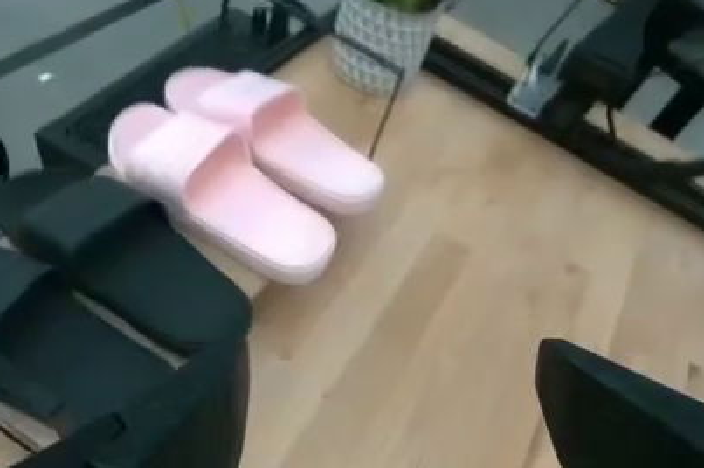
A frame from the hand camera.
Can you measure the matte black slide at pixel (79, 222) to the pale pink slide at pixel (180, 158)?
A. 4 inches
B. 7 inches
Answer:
A
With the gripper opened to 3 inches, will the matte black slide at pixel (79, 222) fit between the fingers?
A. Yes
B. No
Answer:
B
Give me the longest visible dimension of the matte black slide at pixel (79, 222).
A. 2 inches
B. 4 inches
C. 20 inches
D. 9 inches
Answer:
D
